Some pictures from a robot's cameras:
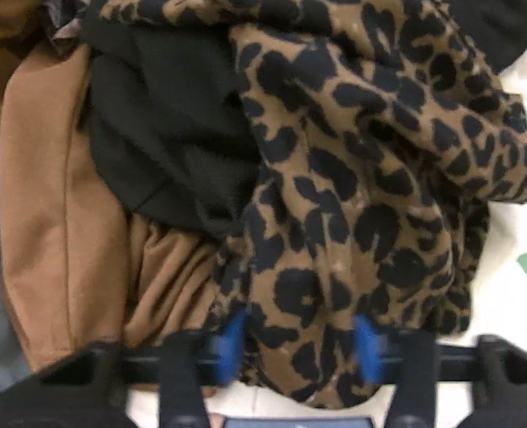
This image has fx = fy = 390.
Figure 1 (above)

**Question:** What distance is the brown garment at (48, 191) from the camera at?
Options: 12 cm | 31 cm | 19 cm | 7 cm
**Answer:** 19 cm

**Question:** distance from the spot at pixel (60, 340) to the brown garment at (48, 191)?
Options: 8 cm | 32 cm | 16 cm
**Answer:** 8 cm

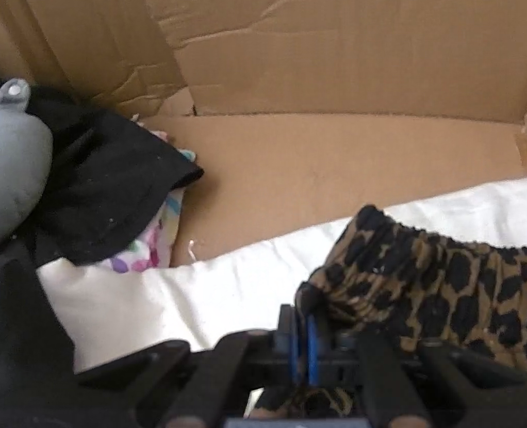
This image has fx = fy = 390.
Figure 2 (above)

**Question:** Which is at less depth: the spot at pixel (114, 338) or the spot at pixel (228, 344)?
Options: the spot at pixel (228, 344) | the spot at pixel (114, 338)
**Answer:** the spot at pixel (228, 344)

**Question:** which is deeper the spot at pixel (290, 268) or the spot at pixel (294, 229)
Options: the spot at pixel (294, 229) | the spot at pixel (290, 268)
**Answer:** the spot at pixel (294, 229)

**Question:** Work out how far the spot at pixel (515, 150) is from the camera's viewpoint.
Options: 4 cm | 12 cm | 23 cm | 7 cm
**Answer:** 23 cm

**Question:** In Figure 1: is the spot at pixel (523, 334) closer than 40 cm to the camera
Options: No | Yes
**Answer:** Yes

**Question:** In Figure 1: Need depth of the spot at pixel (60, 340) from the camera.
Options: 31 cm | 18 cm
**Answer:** 18 cm

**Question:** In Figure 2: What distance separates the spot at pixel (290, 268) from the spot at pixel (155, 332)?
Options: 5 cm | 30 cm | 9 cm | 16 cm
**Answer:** 9 cm

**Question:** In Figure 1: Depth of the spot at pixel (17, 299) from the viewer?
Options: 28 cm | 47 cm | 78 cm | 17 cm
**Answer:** 17 cm

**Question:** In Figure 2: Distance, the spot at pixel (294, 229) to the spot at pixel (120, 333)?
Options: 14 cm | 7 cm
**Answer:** 14 cm

